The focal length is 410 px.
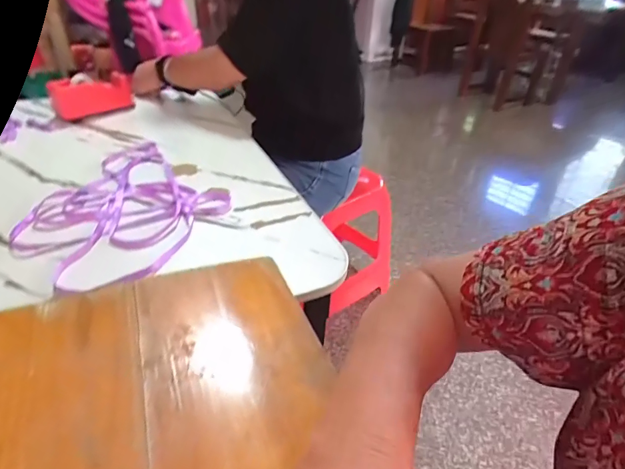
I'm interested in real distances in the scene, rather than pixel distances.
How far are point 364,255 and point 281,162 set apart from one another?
0.759 meters

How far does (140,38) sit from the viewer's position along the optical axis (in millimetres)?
2353

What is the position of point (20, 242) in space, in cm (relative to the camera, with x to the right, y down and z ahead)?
(-37.4, 1.0, 52.8)

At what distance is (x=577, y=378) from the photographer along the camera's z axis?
0.833 feet

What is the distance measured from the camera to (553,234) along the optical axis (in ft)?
0.836

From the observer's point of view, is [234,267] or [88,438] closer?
[88,438]

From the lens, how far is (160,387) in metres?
0.312

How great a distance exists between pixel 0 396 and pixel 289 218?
1.238 ft

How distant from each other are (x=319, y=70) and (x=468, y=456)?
0.997m

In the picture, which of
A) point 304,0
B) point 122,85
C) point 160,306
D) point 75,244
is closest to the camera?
point 160,306

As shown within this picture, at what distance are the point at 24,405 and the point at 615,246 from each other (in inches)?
15.31

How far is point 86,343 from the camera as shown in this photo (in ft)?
1.111

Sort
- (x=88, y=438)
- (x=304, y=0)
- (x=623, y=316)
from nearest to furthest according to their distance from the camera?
(x=623, y=316)
(x=88, y=438)
(x=304, y=0)

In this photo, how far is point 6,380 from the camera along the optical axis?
30.7cm

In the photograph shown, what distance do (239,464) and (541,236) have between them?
0.244 meters

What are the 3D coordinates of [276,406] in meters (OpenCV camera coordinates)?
(-0.027, 0.126, 0.303)

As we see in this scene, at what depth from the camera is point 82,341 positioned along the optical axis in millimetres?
340

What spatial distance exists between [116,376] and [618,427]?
0.330 metres

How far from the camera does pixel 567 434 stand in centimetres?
25.6

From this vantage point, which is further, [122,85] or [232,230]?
[122,85]

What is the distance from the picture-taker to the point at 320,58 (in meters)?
0.859

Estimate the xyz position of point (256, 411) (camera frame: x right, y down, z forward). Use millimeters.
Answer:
(-40, 129, 300)

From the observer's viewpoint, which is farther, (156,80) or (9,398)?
(156,80)
